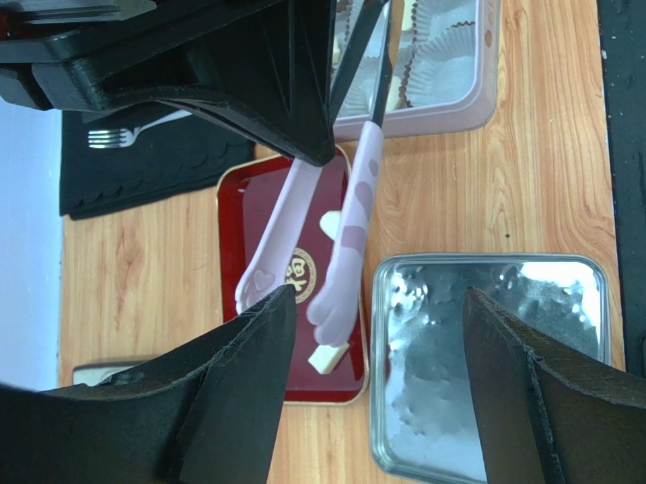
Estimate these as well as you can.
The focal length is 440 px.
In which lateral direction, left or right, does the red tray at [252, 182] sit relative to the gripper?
Left
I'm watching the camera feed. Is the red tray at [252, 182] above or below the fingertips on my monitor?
Above
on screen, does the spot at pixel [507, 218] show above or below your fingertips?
Above
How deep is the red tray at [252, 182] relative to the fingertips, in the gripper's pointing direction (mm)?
270 millimetres
